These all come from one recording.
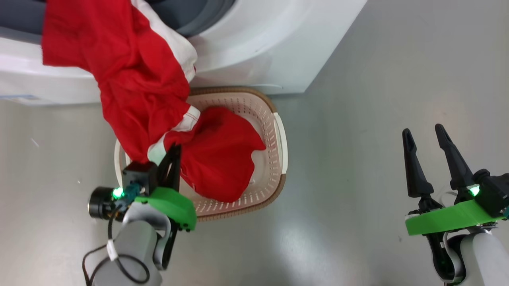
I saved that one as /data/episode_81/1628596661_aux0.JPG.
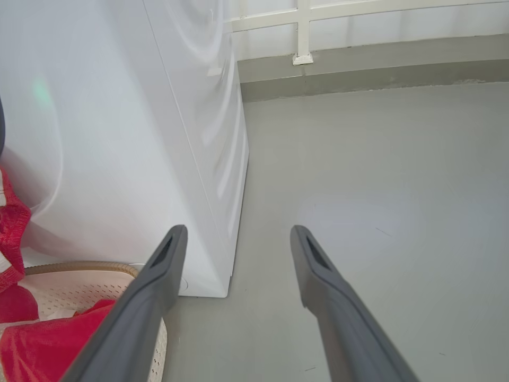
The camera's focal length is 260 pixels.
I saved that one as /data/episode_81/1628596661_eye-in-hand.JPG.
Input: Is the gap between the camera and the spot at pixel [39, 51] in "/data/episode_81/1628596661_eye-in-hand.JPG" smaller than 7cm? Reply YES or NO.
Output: NO
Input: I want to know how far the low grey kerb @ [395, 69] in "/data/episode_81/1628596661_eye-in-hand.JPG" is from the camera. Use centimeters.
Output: 95.8cm
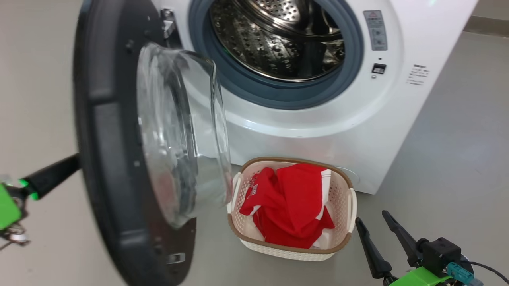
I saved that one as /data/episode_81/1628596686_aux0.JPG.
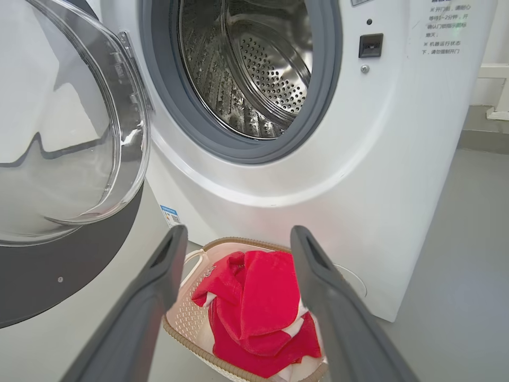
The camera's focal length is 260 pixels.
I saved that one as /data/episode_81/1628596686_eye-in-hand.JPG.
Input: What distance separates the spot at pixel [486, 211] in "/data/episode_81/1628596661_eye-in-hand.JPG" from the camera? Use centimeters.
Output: 55.9cm
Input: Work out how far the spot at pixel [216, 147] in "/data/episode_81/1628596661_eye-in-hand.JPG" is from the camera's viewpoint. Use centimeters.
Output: 40.5cm
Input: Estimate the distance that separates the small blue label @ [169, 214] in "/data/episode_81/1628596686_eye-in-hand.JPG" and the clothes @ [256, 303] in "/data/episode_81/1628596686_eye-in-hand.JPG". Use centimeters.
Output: 39.6cm
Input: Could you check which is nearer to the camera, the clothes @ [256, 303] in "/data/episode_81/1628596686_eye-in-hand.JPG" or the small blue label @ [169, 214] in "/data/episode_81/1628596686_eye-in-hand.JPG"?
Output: the clothes
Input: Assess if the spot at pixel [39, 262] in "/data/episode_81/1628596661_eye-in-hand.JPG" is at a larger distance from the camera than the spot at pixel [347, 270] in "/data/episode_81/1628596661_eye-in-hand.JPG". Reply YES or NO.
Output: NO
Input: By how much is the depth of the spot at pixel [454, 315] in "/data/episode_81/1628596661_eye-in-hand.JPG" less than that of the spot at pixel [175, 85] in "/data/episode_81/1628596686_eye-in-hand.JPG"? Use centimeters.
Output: 9.4cm
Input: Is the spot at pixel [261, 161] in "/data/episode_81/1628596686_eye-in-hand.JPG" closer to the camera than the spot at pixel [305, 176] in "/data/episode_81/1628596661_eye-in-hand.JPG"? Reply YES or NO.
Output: YES
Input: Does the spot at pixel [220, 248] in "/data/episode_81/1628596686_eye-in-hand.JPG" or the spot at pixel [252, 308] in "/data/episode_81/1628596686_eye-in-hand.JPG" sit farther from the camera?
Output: the spot at pixel [220, 248] in "/data/episode_81/1628596686_eye-in-hand.JPG"
